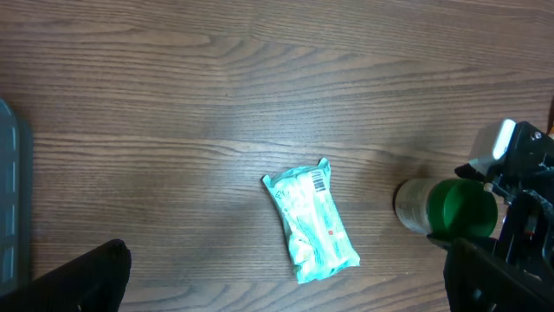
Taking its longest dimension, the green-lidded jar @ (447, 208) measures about 106 mm.
